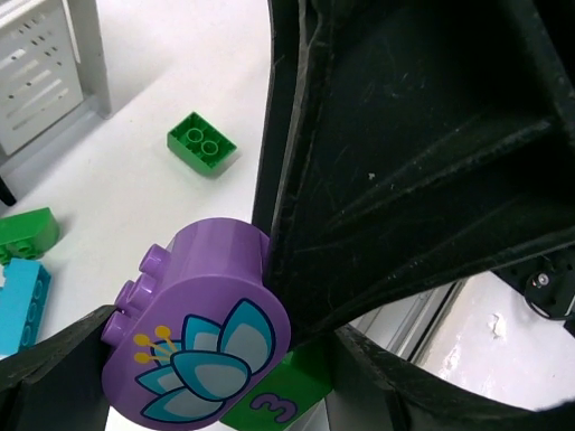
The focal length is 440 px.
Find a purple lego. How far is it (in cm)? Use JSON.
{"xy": [196, 333], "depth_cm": 11.1}
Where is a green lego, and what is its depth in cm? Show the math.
Location: (196, 140)
Endpoints: (177, 126), (222, 163)
Size in pixels = √((222 - 177)² + (163 - 126)²) = 58 px
Actual size ≈ 4.8 cm
Depth = focal length · actual size / size in pixels = 440 · 4.8 / 58 = 36.4 cm
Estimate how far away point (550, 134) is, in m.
0.077
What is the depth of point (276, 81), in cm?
14.5
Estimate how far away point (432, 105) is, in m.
0.084
